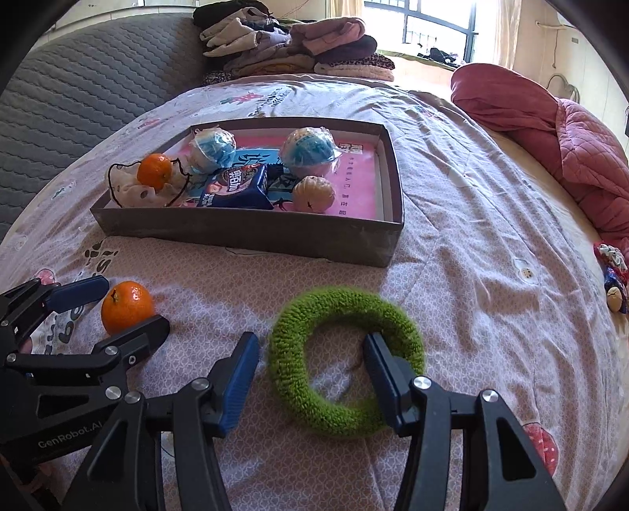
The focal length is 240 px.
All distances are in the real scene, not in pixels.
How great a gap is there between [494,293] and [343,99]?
517 millimetres

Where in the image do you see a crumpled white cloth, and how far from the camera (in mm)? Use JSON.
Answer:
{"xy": [129, 192], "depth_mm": 169}

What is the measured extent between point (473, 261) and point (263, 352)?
16.3cm

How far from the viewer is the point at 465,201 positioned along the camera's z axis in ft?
0.69

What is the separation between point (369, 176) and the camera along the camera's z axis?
225 millimetres

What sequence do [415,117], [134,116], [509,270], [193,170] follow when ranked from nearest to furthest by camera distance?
[509,270] < [193,170] < [415,117] < [134,116]

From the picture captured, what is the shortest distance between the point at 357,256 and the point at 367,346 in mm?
67

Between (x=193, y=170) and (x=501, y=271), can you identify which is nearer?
(x=501, y=271)

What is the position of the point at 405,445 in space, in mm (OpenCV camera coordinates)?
(44, 81, 88)

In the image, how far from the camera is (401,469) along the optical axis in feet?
0.26

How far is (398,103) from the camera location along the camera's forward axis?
1.434ft

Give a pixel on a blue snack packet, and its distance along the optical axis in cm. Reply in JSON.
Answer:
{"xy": [236, 190], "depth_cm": 16.7}

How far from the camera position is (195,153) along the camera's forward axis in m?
0.20

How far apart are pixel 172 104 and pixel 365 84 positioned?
24.66 inches

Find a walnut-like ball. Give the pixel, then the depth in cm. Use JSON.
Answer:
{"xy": [313, 194], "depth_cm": 16.4}

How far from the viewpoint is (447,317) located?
0.430 feet

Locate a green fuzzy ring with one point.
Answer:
[346,359]

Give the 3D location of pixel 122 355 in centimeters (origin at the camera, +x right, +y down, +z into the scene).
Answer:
(-9.0, 3.9, 8.4)

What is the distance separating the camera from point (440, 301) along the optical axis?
0.14 m

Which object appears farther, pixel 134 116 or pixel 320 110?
pixel 134 116

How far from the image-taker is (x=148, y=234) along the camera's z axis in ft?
0.58
